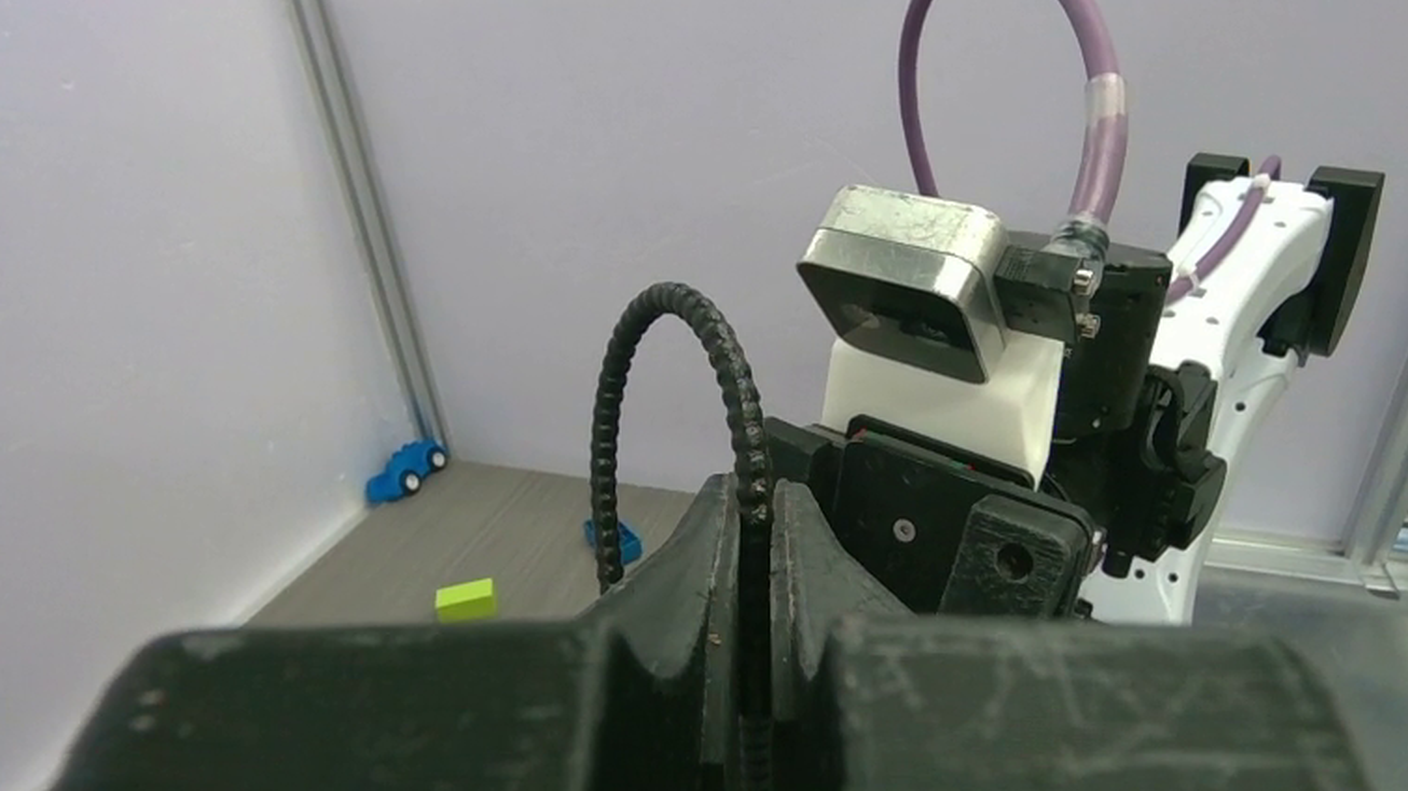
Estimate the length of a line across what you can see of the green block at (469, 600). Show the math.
Actual size ≈ 5.3 cm
Endpoints: (435, 605), (494, 597)
Apparent size = sqrt((494 - 435)^2 + (605 - 597)^2) = 60 px
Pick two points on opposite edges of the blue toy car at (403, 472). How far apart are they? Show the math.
Actual size ≈ 9.6 cm
Endpoints: (371, 501), (437, 444)
Apparent size = sqrt((437 - 371)^2 + (501 - 444)^2) = 87 px
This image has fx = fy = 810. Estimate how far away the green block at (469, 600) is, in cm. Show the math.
Distance = focal length * actual size / apparent size = 810 * 5.3 / 60 = 71.5 cm
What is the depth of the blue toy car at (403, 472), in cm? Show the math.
Distance = focal length * actual size / apparent size = 810 * 9.6 / 87 = 89.4 cm
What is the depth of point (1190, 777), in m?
0.031
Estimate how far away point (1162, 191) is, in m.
0.654
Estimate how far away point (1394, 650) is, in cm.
65.8
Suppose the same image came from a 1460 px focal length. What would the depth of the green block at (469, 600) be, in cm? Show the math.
Distance = focal length * actual size / apparent size = 1460 * 5.3 / 60 = 129.0 cm
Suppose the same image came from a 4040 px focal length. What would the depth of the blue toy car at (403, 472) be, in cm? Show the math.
Distance = focal length * actual size / apparent size = 4040 * 9.6 / 87 = 445.8 cm
